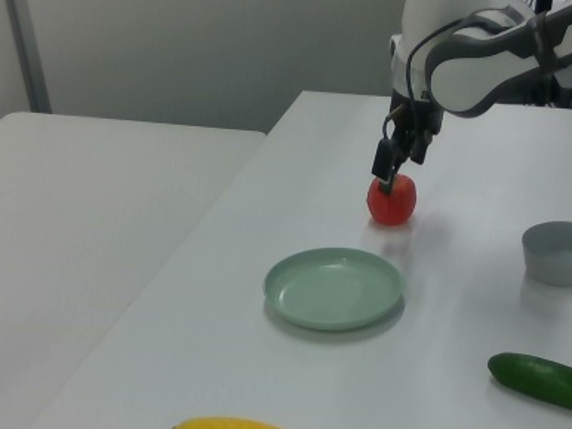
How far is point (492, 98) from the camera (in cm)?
109.1
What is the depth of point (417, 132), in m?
1.33
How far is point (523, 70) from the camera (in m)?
1.05
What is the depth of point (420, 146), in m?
1.40
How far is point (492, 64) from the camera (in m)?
1.06
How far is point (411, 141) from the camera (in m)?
1.32
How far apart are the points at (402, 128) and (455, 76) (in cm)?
21.5
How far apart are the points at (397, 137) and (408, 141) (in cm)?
2.3
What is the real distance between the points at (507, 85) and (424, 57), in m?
0.16
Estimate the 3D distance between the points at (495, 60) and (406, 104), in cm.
22.7
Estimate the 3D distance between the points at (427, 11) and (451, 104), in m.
0.13
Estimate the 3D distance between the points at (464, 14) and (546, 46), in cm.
16.3
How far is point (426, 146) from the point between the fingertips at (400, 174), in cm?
5.7
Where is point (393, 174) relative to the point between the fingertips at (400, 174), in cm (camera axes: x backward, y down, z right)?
6.5, 1.2, -2.2
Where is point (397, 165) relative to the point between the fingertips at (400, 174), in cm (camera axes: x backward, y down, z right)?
7.0, -0.1, -1.6
